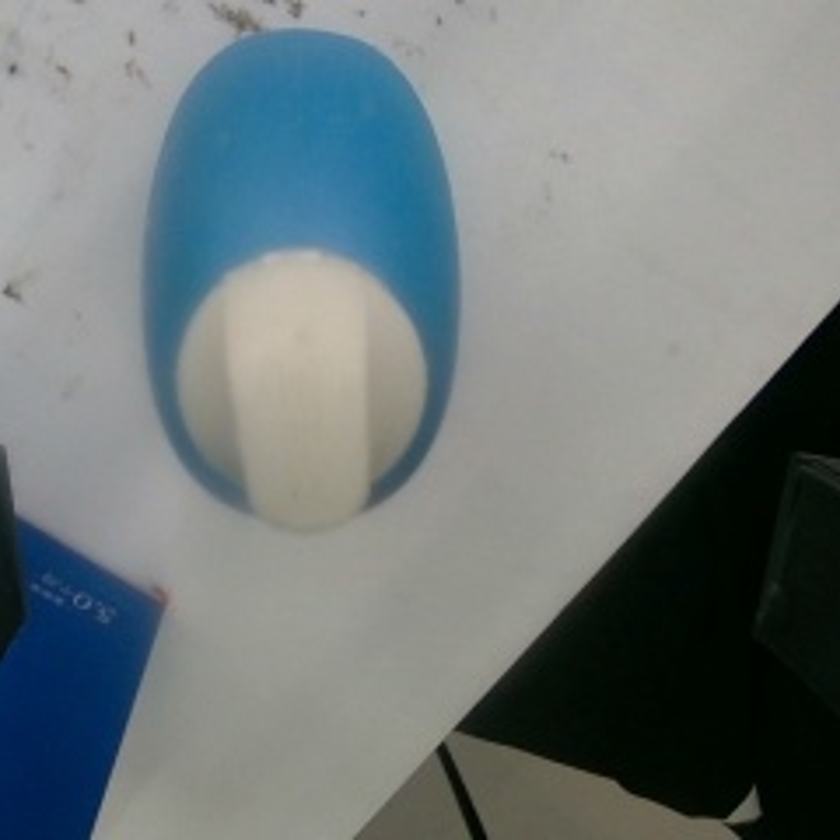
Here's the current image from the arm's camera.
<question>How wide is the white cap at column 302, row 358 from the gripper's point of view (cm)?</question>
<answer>about 3.2 centimeters</answer>
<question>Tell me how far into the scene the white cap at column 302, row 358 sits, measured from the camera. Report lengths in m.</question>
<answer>about 0.093 meters</answer>
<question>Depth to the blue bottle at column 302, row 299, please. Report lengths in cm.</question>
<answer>about 9.6 centimeters</answer>
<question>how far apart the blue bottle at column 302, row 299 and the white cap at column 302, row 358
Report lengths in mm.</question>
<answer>about 8 millimeters</answer>
